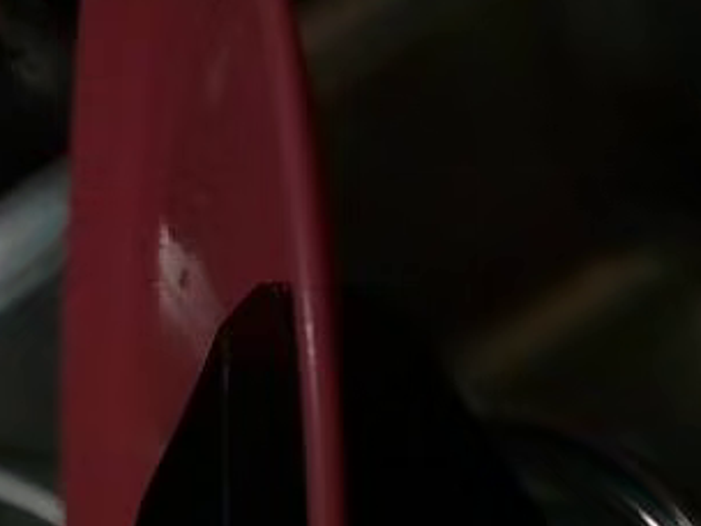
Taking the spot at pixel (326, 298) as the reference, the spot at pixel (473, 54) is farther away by 302 mm.
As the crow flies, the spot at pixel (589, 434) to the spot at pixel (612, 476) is 18 mm.
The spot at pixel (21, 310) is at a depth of 359 mm.
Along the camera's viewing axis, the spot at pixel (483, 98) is 381 mm out.
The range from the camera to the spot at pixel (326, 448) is 69 mm.
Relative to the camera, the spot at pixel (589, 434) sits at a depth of 388 mm.
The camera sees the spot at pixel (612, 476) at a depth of 378 mm.
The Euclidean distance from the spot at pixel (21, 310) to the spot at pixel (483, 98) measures 203 mm.
